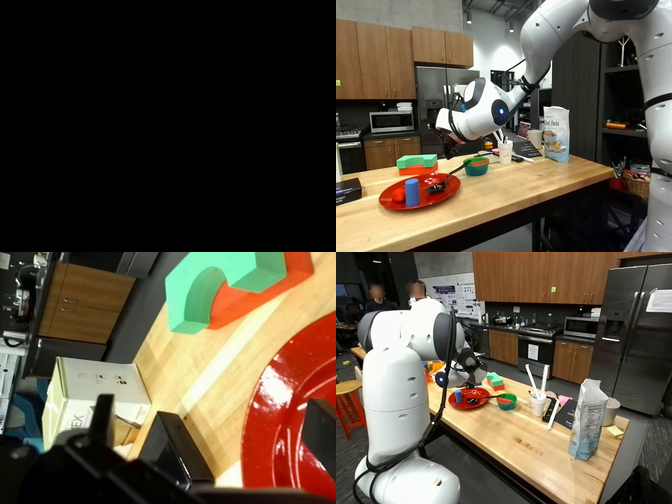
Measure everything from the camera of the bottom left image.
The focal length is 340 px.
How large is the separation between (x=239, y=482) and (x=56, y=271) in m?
2.826

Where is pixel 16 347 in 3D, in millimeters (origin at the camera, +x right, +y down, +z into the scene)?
(-1651, -327, 3639)

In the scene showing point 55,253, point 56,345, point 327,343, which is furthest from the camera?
point 56,345

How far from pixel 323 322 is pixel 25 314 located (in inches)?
137.05

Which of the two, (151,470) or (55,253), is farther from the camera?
(55,253)

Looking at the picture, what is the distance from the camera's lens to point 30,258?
3.035 m

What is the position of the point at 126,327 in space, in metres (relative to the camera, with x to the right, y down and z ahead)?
(-0.422, -0.513, 3.442)

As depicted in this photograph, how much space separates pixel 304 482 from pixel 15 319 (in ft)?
11.718

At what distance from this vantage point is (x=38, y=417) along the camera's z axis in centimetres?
444.8

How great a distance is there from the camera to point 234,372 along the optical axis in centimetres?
41.9

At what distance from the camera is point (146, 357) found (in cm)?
63.9

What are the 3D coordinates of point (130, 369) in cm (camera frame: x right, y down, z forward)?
(-7.2, -1.8, 66.1)

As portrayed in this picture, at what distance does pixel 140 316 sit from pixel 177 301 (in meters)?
2.794

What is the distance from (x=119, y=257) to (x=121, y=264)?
2.72 inches

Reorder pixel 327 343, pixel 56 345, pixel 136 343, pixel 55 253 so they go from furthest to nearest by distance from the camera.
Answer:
pixel 56 345 > pixel 136 343 > pixel 55 253 > pixel 327 343

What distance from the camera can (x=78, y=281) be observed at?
2.978m

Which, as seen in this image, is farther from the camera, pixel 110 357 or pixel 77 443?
pixel 110 357

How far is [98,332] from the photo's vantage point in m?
3.582

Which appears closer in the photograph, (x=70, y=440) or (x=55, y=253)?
(x=70, y=440)

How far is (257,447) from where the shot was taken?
1.142 ft

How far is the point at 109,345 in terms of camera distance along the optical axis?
3877 mm

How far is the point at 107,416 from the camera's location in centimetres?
13.2

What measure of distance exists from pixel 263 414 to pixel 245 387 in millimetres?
63
